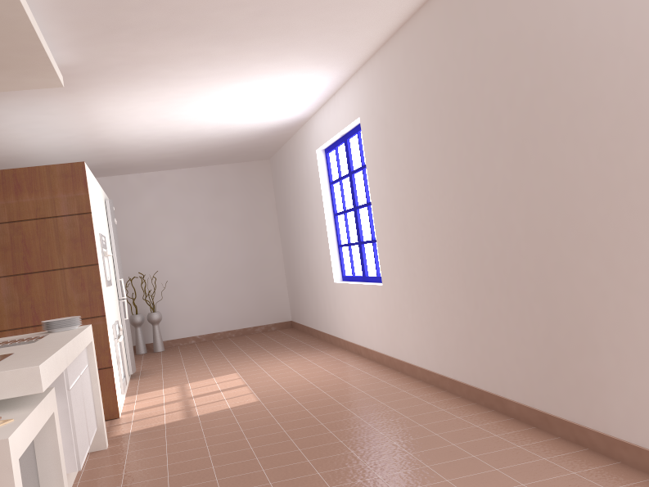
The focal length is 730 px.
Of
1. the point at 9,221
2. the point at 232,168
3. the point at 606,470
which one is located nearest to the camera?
the point at 606,470

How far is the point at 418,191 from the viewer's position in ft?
16.5

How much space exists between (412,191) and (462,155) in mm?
924

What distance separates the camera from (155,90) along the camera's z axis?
18.8ft

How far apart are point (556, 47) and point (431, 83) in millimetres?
1427

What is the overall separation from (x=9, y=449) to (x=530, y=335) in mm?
2551

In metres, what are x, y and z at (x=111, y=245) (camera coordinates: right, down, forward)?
(-2.21, 0.02, 7.56)

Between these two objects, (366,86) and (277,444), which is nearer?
(277,444)

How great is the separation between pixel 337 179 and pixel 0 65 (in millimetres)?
3893

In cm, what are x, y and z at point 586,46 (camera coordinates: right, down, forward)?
(107, -81, 297)

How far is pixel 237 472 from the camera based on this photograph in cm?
372

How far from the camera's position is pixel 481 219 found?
4.12 meters

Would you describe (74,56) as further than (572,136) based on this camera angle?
Yes

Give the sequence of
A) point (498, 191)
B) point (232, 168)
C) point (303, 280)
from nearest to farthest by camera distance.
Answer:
point (498, 191)
point (303, 280)
point (232, 168)

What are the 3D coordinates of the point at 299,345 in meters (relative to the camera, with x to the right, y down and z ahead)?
(-0.29, 1.19, 8.46)

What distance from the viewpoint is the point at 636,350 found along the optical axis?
115 inches

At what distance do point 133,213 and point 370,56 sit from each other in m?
5.67

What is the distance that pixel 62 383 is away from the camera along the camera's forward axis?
361cm

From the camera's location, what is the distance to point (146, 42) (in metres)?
4.53

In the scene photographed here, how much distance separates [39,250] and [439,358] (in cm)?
309

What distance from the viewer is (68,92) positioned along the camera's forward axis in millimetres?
5436

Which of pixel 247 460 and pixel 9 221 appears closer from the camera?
pixel 247 460

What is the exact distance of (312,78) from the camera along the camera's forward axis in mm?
6036
